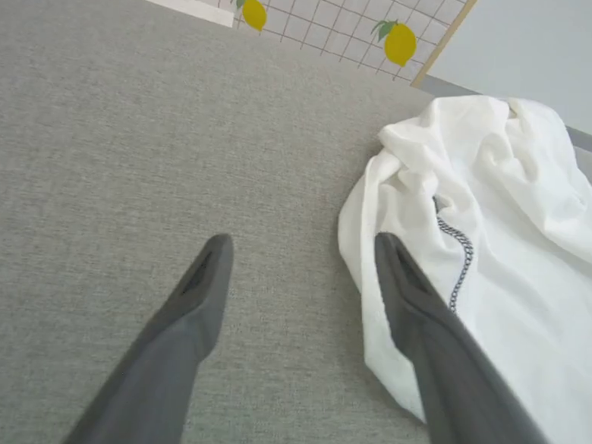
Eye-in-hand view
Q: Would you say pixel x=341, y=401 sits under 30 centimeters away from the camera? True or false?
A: True
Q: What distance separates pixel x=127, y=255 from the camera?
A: ~17.1 centimeters
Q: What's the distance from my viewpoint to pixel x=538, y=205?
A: ~26.3 centimeters
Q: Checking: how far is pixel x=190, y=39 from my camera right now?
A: ~30.1 centimeters
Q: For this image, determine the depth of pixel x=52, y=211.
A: ~17.2 centimeters
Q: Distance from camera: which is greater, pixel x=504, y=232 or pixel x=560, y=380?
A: Pixel x=504, y=232
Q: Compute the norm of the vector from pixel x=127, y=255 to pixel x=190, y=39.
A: ~21.1 centimeters
